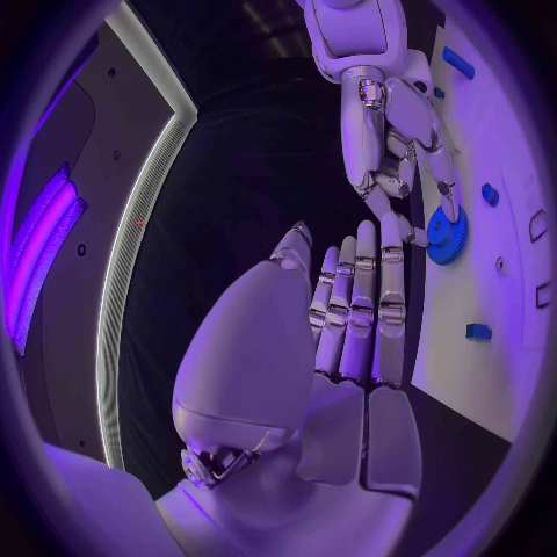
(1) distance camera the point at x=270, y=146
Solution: About 30.0 inches from the camera.
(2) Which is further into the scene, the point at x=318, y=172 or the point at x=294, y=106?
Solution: The point at x=294, y=106, by depth.
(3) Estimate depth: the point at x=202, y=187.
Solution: About 33.4 inches from the camera.
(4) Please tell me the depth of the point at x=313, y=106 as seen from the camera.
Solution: Around 29.7 inches.
